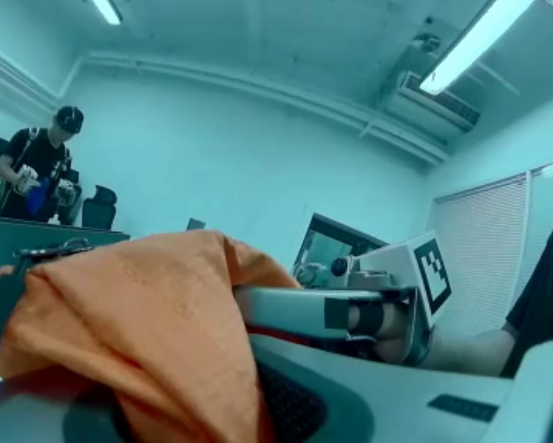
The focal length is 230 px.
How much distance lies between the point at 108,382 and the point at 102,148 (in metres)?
3.169

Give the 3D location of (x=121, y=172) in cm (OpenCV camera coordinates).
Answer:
(-178.5, -60.0, 228.7)

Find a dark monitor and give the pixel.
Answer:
(27,246)

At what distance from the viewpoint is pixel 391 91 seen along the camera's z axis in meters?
2.248

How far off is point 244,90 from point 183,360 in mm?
2839

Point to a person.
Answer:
[42,158]

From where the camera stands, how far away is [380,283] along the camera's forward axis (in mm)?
178

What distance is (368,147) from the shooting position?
8.876 ft

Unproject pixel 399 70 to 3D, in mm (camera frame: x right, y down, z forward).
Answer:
(1320, -1497, 2128)

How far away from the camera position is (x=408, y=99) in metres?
2.200

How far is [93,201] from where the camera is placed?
1755mm

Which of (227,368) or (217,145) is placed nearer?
(227,368)

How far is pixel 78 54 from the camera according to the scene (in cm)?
211.8

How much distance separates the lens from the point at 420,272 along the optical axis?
0.570 feet

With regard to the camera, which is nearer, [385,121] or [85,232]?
[85,232]

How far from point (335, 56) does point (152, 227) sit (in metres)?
2.774

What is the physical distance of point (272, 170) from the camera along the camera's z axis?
2.533 meters

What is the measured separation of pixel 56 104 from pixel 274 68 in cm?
302.1
